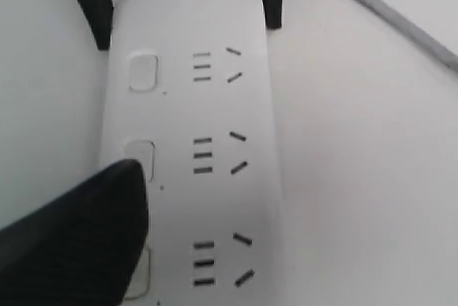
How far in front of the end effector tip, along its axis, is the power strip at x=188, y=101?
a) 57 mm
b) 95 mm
b)

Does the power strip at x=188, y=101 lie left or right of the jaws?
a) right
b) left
b)

